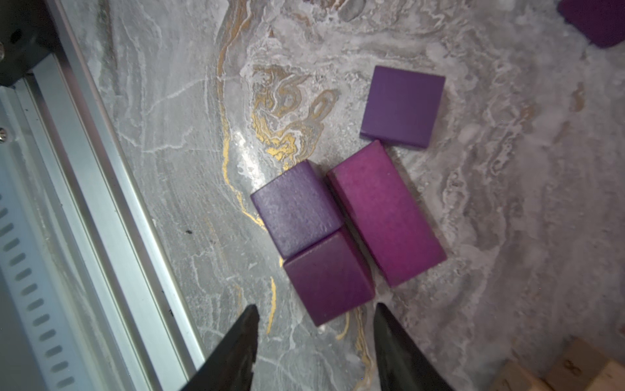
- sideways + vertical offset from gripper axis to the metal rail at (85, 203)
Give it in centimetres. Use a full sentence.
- Lining the jaws up with the metal rail at (85, 203) requires a translation of 15.4 centimetres to the left and 1.5 centimetres up.
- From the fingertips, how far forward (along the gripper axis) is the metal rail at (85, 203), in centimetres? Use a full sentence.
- The approach depth from the fingertips to the metal rail at (85, 203) is about 6.5 centimetres.
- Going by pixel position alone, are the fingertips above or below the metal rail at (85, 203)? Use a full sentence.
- In the photo, the fingertips are below the metal rail at (85, 203).
